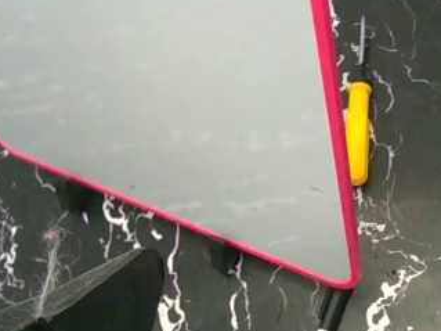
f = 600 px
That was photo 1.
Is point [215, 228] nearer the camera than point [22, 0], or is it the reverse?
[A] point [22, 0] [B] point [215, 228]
[A]
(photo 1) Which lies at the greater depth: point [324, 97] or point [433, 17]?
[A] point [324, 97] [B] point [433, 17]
[B]
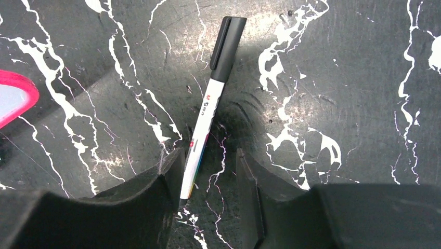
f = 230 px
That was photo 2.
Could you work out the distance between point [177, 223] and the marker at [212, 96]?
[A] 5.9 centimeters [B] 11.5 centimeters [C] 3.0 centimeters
[B]
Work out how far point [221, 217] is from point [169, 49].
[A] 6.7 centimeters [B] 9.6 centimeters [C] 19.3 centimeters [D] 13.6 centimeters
[D]
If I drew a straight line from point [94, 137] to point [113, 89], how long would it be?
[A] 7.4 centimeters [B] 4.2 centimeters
[B]
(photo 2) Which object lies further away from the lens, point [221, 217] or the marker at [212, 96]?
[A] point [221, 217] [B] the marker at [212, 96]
[A]
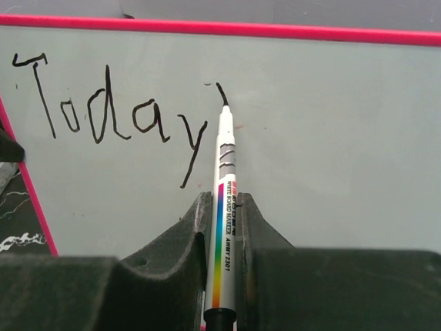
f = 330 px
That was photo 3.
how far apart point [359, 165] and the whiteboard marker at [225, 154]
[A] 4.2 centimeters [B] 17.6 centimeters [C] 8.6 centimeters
[C]
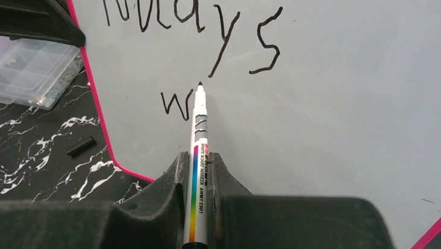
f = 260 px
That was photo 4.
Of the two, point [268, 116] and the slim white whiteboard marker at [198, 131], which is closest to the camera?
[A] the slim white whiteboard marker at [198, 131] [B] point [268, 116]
[A]
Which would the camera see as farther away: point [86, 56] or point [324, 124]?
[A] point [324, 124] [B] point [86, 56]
[B]
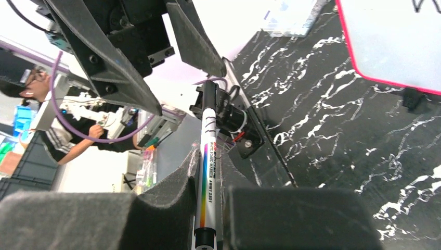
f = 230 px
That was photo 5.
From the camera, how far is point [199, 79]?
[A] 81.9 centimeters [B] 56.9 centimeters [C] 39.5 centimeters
[A]
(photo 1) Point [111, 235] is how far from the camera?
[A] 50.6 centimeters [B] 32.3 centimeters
[A]
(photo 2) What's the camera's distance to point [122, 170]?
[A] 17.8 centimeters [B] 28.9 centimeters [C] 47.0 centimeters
[A]
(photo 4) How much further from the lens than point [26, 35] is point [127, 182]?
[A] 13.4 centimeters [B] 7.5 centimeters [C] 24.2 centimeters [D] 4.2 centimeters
[A]
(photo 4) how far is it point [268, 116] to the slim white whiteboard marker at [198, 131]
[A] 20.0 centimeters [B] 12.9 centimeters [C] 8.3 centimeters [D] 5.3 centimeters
[C]
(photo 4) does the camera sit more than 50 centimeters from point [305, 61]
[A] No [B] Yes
[A]
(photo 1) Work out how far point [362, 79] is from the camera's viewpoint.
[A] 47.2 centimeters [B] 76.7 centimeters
[A]
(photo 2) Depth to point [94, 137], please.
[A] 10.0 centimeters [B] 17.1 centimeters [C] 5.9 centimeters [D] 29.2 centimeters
[B]
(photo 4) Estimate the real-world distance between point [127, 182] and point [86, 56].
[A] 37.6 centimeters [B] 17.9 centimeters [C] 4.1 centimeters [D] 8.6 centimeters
[B]
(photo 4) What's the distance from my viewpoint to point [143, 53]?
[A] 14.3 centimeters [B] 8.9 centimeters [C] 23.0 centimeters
[C]
